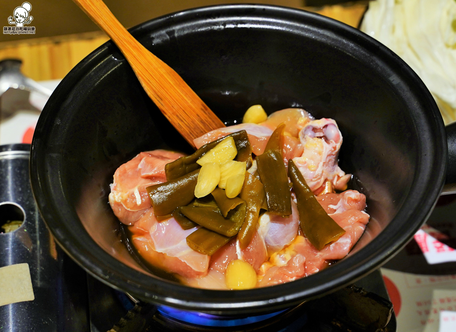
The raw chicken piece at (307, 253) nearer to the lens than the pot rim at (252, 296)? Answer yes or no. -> no
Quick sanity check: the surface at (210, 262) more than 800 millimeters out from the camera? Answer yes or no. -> no
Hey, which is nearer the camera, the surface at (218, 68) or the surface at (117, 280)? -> the surface at (117, 280)
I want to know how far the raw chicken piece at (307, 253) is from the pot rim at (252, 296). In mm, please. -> about 92 millimeters
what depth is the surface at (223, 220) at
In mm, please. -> about 335 millimeters
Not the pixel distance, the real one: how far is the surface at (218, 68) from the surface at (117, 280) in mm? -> about 193 millimeters
